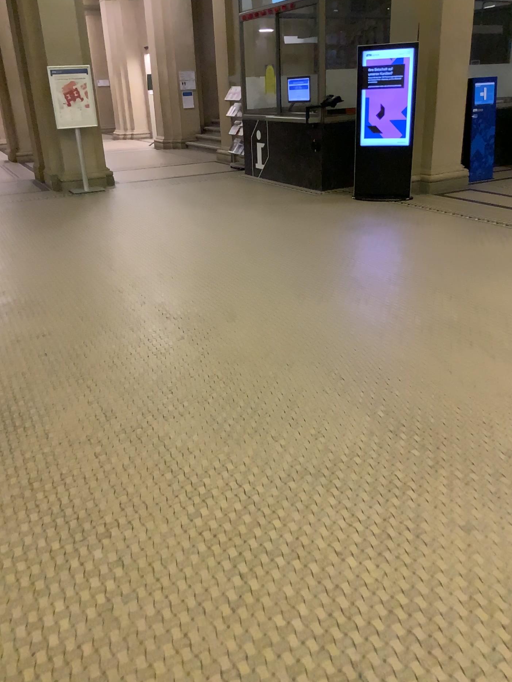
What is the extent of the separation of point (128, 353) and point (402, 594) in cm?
219

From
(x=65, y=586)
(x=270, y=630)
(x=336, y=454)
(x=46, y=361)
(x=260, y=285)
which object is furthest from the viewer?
(x=260, y=285)

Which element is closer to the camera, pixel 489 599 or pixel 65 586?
pixel 489 599

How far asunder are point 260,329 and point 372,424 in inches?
49.8

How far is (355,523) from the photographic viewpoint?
2.05 m

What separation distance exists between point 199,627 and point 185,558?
10.9 inches

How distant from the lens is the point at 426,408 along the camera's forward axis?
2737mm

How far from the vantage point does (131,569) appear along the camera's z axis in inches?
74.8

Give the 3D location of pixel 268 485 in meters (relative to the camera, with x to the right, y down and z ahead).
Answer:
(0.05, 0.56, 2.27)

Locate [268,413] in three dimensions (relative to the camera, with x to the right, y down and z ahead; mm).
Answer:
(58, 347, 2765)

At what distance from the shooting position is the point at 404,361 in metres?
3.18

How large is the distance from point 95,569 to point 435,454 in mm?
1380

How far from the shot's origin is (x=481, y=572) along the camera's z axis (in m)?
1.83

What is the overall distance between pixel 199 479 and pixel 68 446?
2.18 feet

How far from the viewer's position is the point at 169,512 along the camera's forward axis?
2153 mm

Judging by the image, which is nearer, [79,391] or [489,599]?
[489,599]

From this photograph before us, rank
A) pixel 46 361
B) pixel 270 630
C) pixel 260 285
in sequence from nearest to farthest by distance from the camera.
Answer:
pixel 270 630, pixel 46 361, pixel 260 285

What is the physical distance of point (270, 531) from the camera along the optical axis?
203cm

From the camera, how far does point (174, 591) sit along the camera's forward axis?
181cm

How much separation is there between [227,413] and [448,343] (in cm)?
144

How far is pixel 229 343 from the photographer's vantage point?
3.53 m

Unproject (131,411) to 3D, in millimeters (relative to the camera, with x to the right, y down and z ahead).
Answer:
(-611, 344, 2847)
